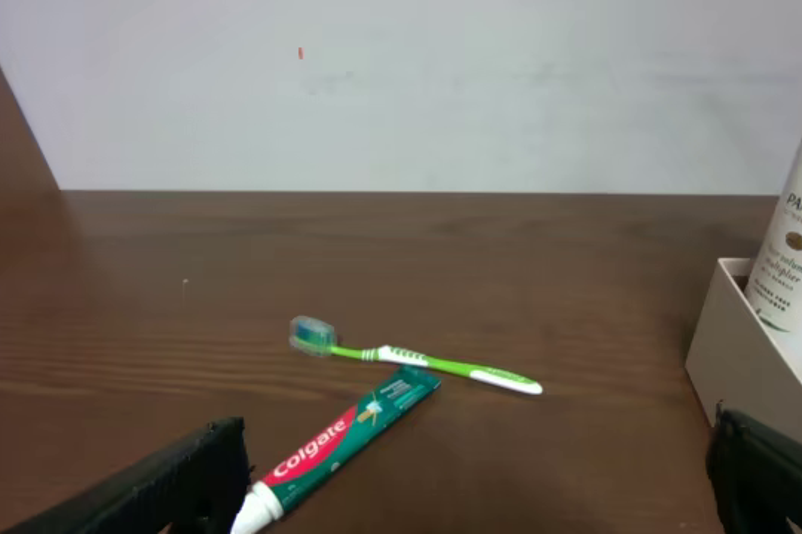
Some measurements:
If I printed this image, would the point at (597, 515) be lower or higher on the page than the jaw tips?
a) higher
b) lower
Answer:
b
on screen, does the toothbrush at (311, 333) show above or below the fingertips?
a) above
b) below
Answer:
a
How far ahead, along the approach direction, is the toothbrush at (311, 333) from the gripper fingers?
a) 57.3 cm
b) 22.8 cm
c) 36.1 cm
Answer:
b
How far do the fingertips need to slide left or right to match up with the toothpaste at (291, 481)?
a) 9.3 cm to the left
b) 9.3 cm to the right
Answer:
a
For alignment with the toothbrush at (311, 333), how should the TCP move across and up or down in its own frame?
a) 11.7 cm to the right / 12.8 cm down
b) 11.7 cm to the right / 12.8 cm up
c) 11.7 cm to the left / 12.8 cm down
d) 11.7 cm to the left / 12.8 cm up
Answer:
c
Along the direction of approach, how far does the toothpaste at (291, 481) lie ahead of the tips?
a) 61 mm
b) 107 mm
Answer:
b
